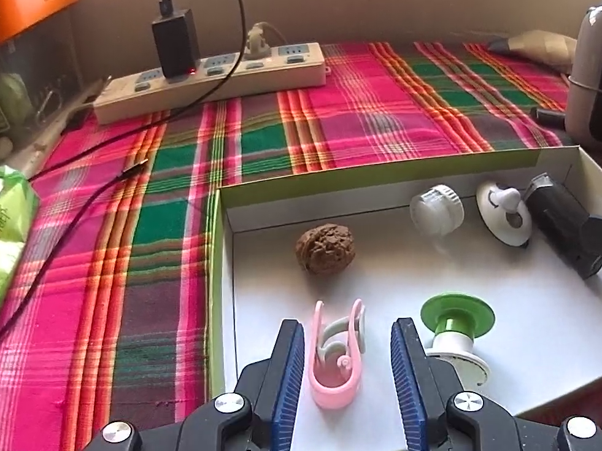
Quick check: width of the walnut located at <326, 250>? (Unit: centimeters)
2.9

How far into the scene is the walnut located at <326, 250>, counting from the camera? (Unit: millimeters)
180

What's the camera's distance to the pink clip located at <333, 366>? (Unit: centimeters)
14.7

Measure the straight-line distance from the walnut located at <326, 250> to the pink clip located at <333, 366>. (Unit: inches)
2.2

